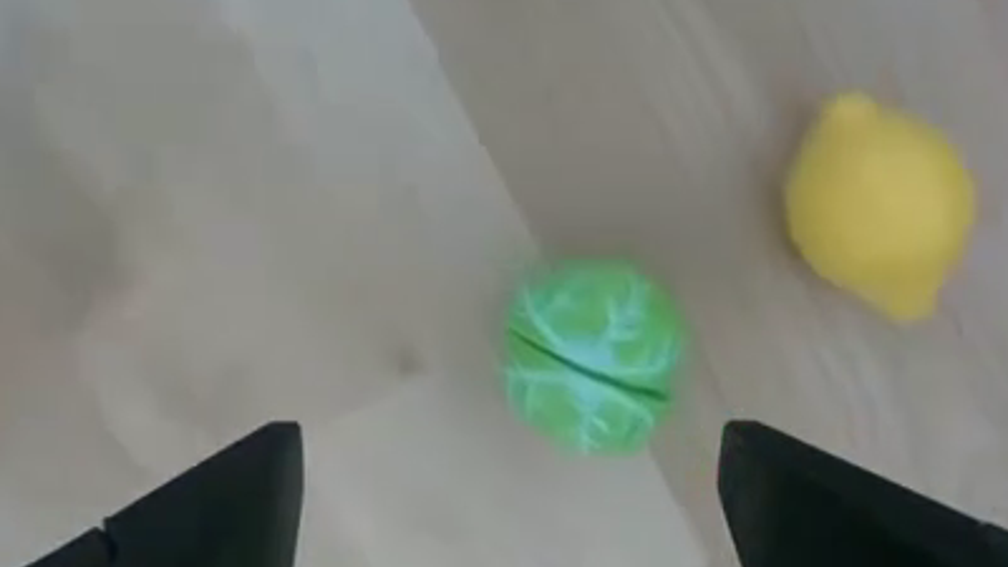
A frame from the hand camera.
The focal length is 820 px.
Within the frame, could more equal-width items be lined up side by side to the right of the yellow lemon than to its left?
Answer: No.
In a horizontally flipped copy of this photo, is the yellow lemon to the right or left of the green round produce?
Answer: Left.
